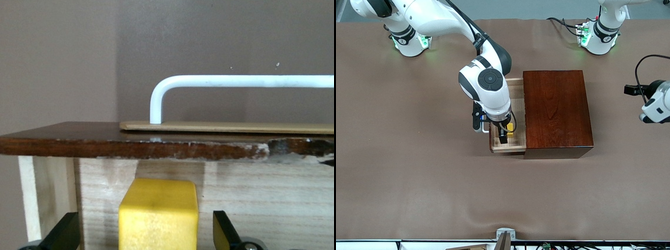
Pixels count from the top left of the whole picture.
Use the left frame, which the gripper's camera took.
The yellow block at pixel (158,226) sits 1 in from the gripper's fingertips.
